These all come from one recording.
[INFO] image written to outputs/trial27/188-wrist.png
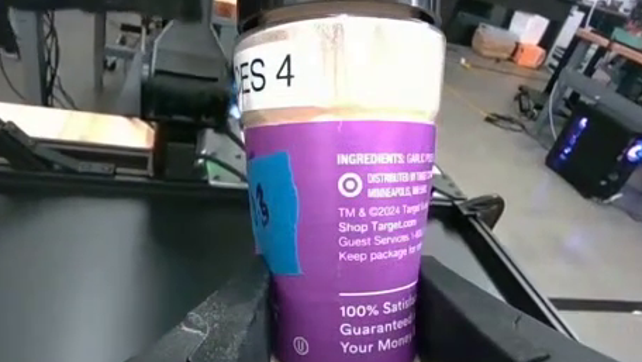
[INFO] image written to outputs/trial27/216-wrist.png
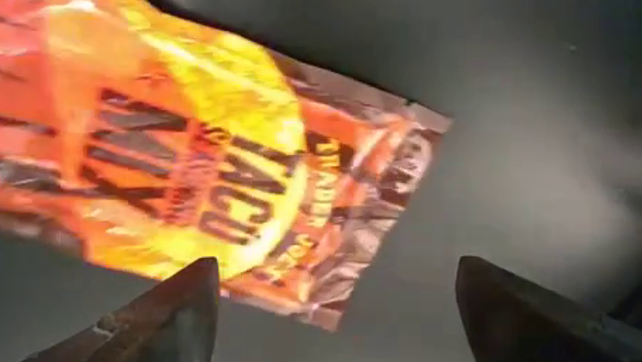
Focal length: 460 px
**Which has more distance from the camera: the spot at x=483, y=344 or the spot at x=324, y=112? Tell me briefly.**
That would be the spot at x=324, y=112.

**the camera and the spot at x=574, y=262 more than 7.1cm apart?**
Yep

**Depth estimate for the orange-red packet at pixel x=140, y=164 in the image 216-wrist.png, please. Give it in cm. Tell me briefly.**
I'd estimate 13.2cm.

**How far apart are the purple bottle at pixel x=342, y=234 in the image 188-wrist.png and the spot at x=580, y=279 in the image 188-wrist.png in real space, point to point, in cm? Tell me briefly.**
About 229.2cm apart.

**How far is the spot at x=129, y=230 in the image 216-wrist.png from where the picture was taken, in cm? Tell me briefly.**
14.0cm.

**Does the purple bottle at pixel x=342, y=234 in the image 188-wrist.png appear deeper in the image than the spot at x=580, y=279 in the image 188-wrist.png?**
Nope

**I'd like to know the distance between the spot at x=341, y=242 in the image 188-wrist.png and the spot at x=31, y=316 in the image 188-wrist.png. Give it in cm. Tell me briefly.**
It comes to 34.4cm.

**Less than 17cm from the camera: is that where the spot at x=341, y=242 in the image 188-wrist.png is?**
Yep

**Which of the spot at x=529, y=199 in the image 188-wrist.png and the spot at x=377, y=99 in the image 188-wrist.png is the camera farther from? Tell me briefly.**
That would be the spot at x=529, y=199 in the image 188-wrist.png.

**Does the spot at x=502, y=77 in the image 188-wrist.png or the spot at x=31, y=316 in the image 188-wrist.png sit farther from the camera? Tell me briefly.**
The spot at x=502, y=77 in the image 188-wrist.png, by depth.

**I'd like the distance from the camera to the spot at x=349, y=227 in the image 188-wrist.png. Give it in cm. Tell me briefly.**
The depth is 8.4cm.

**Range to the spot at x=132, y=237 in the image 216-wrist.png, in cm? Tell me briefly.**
About 14.2cm from the camera.

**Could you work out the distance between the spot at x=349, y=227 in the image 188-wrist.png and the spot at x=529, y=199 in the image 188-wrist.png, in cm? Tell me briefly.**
About 278.5cm, straight-line.

